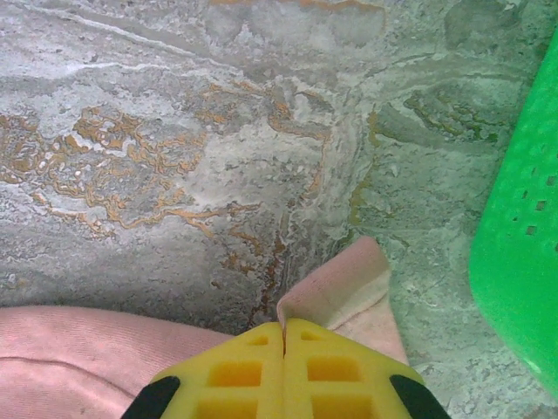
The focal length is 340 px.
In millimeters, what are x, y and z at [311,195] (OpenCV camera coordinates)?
(13, -6, 136)

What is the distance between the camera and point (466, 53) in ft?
0.44

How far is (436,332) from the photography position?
14.3 centimetres

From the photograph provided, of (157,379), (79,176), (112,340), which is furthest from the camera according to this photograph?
(79,176)

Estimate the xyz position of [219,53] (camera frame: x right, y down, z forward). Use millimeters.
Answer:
(-23, -60, 130)

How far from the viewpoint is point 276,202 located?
5.34 inches

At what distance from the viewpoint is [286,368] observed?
67mm

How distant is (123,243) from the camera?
5.30 inches

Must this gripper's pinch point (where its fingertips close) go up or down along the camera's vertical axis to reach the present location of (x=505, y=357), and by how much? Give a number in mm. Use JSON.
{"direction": "down", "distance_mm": 28}

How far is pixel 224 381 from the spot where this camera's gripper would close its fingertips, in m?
0.03

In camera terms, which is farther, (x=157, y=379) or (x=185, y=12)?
(x=185, y=12)

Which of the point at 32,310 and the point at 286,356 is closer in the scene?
the point at 286,356

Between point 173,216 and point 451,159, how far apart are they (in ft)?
0.37

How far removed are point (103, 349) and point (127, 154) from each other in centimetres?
7.1

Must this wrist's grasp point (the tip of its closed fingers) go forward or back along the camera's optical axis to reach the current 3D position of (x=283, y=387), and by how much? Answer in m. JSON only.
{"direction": "back", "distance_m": 0.033}

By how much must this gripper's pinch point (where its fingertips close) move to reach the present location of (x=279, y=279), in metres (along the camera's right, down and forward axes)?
(-0.001, -0.007, 0.045)

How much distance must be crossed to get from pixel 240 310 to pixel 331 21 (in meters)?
0.12

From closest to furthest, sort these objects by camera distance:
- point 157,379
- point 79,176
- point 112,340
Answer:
point 157,379, point 112,340, point 79,176

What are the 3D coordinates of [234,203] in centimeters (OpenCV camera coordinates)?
(-1.8, -0.2, 13.5)

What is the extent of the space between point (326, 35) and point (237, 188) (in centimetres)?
6.9

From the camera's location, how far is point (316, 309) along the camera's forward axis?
0.315 feet

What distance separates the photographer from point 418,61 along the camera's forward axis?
0.13 metres

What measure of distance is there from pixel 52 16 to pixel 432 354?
0.20 m

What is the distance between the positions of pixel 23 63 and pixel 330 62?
0.382ft

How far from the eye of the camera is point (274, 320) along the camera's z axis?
14.0cm

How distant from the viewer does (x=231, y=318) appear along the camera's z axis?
0.14 meters

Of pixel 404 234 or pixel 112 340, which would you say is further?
pixel 404 234
